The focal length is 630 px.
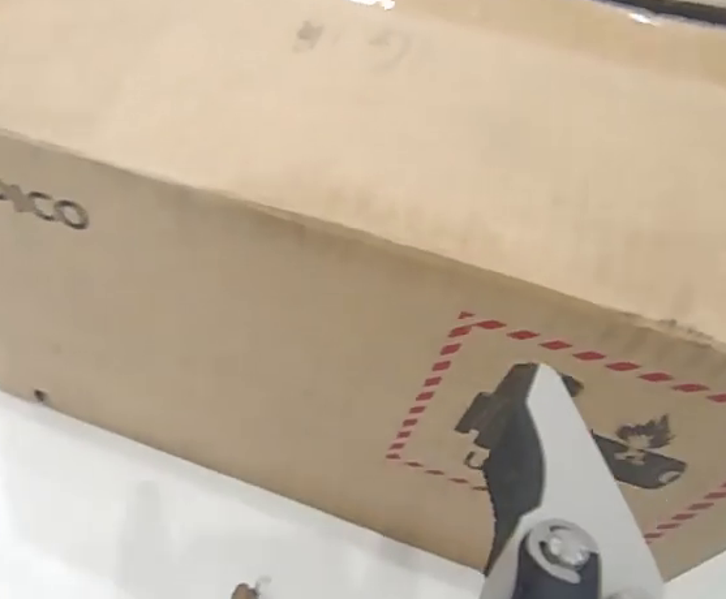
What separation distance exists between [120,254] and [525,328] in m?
0.118

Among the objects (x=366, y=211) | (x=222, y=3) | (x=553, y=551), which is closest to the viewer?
(x=553, y=551)

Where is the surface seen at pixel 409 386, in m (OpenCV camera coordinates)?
(0.014, 0.027, 0.202)

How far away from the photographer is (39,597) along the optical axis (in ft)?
0.733

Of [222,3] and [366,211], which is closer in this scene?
[366,211]

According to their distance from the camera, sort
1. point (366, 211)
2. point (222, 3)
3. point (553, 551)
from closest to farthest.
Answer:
point (553, 551)
point (366, 211)
point (222, 3)

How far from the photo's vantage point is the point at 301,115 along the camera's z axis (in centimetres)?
17.9

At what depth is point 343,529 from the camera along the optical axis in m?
0.276

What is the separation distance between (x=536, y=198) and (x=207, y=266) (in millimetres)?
90

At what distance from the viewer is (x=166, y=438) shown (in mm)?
267

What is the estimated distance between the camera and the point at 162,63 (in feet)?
0.592

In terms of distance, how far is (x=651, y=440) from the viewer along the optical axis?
0.197 m

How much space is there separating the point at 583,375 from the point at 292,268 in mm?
83

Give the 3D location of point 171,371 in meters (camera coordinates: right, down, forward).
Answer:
(-0.071, 0.027, 0.227)

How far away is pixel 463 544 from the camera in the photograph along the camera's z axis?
26.8 centimetres

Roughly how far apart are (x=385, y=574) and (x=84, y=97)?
8.71 inches

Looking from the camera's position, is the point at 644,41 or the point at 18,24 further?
the point at 644,41

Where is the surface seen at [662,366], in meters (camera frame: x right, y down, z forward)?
(0.074, 0.017, 0.175)

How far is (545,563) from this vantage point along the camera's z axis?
90 millimetres

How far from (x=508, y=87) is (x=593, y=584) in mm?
146

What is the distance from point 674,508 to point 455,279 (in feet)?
0.379

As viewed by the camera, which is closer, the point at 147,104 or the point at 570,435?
the point at 570,435

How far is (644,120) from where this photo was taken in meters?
0.199
